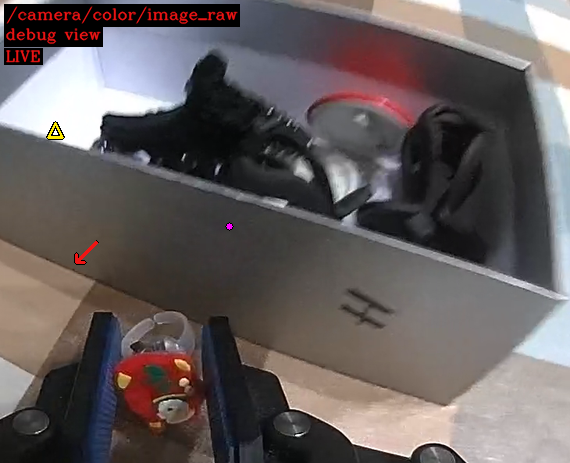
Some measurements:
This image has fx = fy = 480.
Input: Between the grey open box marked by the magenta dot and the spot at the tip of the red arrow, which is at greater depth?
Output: I'd go with the spot at the tip of the red arrow.
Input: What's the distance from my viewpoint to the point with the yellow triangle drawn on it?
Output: The camera is 0.187 m from the point with the yellow triangle drawn on it.
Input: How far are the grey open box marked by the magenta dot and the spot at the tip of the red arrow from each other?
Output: I get 0.071 m.
